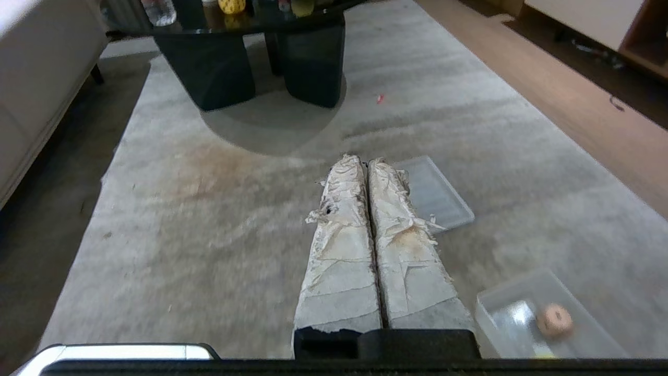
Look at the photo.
Need depth of the beige die located at (555, 319) from the camera.
Depth: 25.4 in.
Find the depth of the point at (520, 100).
Depth: 49.4 in.
Can you measure the beige die located at (555, 319) to the point at (520, 100)?
Around 35.0 in.
Please determine how far apart the point at (430, 192) and the point at (524, 220) are.
roughly 9.8 in
The point at (505, 117) from the point at (586, 352), distance?
Straight line: 31.6 in.
